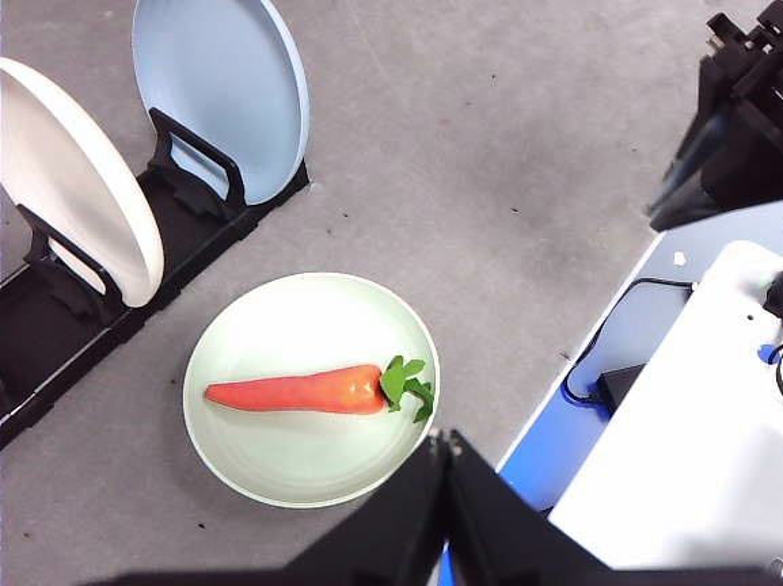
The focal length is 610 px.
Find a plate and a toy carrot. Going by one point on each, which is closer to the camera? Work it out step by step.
Plate: at (303, 324), depth ~ 52.6 cm
Toy carrot: at (354, 389), depth ~ 47.4 cm
Comparison: 47.4 < 52.6
Closer: toy carrot
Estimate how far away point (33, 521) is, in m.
0.454
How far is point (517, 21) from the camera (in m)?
0.741
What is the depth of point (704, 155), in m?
0.365
